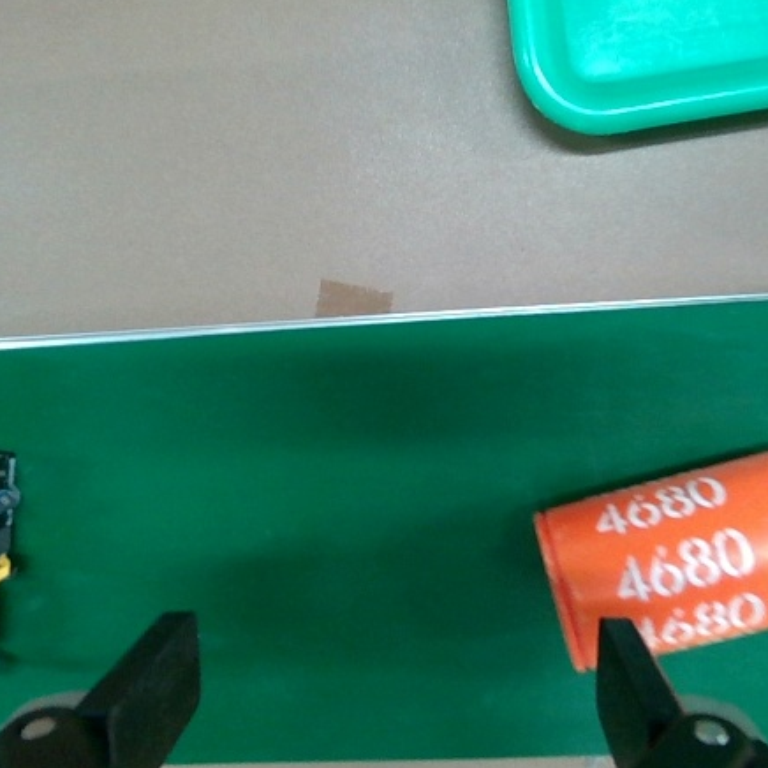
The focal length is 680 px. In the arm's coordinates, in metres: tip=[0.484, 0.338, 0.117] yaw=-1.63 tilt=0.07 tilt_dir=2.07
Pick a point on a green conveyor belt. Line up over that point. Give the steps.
Green conveyor belt: at (340, 492)
Going straight down, the gripper lands at: (421, 554)
Gap right in the image ≈ -0.024 m
Gap up in the image ≈ 0.021 m
Image right, in the arm's axes = (cos(yaw), sin(yaw)) = (cos(-1.63), sin(-1.63)) = (-0.059, -0.998)
Image up, in the arm's axes = (-sin(yaw), cos(yaw)) = (0.998, -0.059)
Move = gap right * image right + gap up * image up = -0.024 * (-0.059, -0.998) + 0.021 * (0.998, -0.059) = (0.022, 0.023) m
New position = tip + move = (0.484, 0.338) + (0.022, 0.023) = (0.506, 0.361) m
Length of the move = sqrt(0.022^2 + 0.023^2) = 0.032 m
Lined up to begin with (within 0.02 m)? 0.032 >= 0.02, so no
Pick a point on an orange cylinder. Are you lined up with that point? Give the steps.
Orange cylinder: at (707, 559)
Going straight down, the gripper lands at: (421, 554)
Gap right in the image ≈ 0.078 m
Gap up in the image ≈ 0.012 m
Image right, in the arm's axes = (cos(yaw), sin(yaw)) = (cos(-1.63), sin(-1.63)) = (-0.059, -0.998)
Image up, in the arm's axes = (-sin(yaw), cos(yaw)) = (0.998, -0.059)
Move = gap right * image right + gap up * image up = 0.078 * (-0.059, -0.998) + 0.012 * (0.998, -0.059) = (0.007, -0.079) m
New position = tip + move = (0.484, 0.338) + (0.007, -0.079) = (0.491, 0.259) m
Length of the move = sqrt(0.007^2 + (-0.079)^2) = 0.079 m
Lined up (within 0.02 m)? 0.079 >= 0.02, so no
